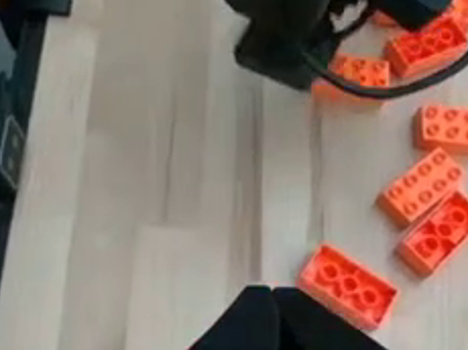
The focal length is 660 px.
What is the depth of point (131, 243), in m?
0.483
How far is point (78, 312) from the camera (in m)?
0.461
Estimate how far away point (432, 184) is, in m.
0.495
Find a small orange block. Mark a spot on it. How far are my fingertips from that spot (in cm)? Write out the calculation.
Where the fingertips would meet: pixel (280, 308), depth ≈ 10.9 cm
Small orange block: pixel (338, 281), depth ≈ 46.2 cm
Forward = object depth - fingertip depth = 46.2 - 10.9 = 35.3 cm
Right of the fingertips ≈ 7.5 cm
Down from the fingertips ≈ 4.2 cm
Total distance = √(forward² + right² + down²) = √(35.3² + 7.5² + 4.2²) = 36.3 cm
